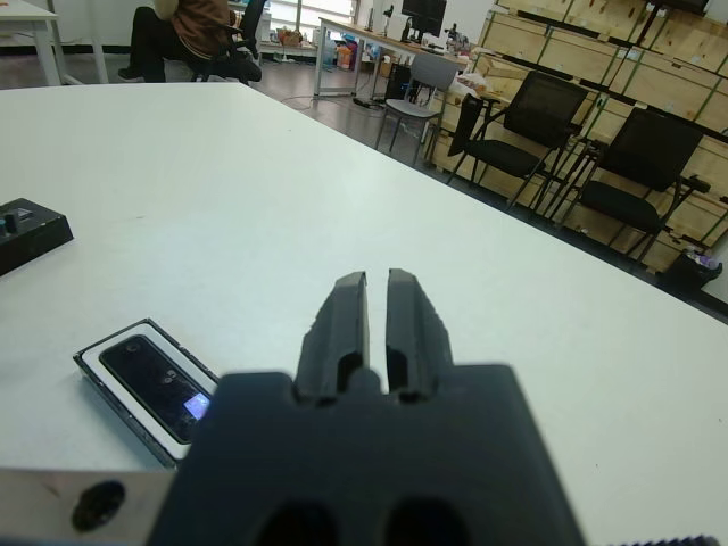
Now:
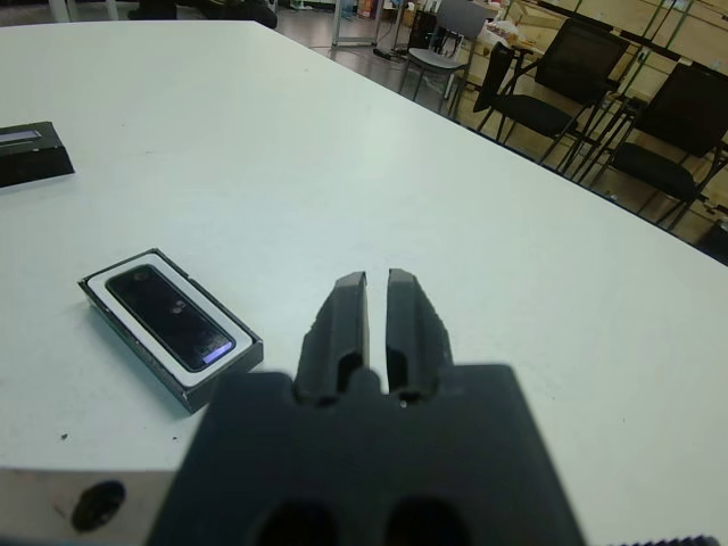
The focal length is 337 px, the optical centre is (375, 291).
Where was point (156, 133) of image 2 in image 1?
[147, 198]
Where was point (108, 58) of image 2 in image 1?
[100, 123]
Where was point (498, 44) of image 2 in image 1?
[468, 95]
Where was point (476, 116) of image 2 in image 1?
[450, 159]
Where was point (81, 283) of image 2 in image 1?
[75, 358]
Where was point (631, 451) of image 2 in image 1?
[603, 495]
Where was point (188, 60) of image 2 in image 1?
[177, 124]
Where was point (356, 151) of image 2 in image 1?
[338, 208]
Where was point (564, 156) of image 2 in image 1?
[535, 194]
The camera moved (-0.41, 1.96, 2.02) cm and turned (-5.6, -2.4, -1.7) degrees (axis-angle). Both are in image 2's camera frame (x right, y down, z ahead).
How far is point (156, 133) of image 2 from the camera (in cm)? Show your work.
In image 1: (147, 198)
Lens distortion: small
With the camera's turn undone = (147, 198) rotated by (5.6, 2.4, 1.7) degrees = (163, 158)
Disparity in y = 158 − 133 = 25 px
Pixels from centre = 158 − 291 = -133 px
Depth = (focal length × move down − pixels from centre × move ahead) ÷ disparity = (337 × 1.96 − (-133) × 2.02) ÷ 25 = (660.52 − (-268.66)) ÷ 25 = 929.18 ÷ 25 = 37.2 cm
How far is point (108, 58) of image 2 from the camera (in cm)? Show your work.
In image 1: (100, 123)
Lens distortion: too large to triangulate
Estimated depth ≈ 48.5 cm
